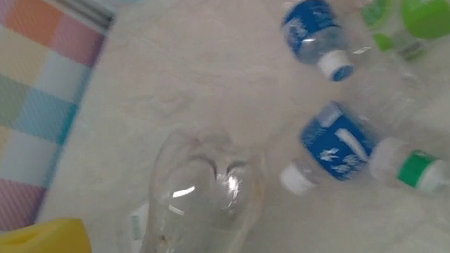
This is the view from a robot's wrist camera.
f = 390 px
After exchanging the two side halves of this picture, would the right half contain the blue-labelled bottle at 312,31?
no
Is it a mistake to think the white lid at 334,63 is smaller in real life than the blue-labelled bottle at 312,31?
no
